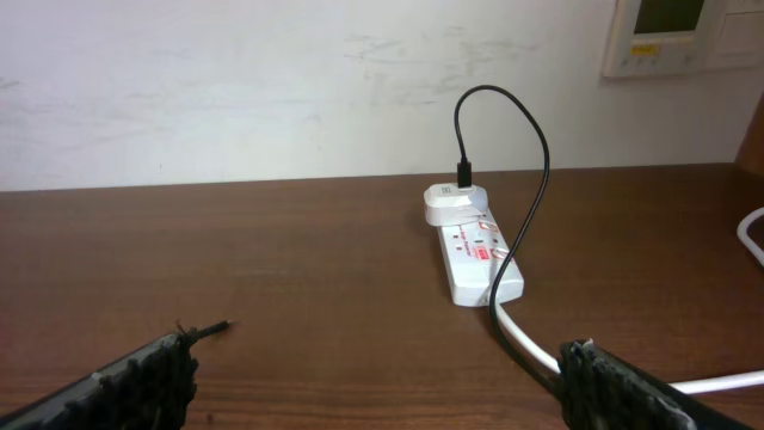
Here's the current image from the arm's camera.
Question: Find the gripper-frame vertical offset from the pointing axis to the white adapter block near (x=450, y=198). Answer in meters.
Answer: Shift 0.091 meters down.

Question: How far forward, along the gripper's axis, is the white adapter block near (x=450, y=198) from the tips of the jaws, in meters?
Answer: 0.324 meters from the fingertips.

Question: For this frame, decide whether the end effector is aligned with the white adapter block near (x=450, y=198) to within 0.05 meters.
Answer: no

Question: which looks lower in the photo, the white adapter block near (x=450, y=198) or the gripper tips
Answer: The gripper tips are lower in the photo.

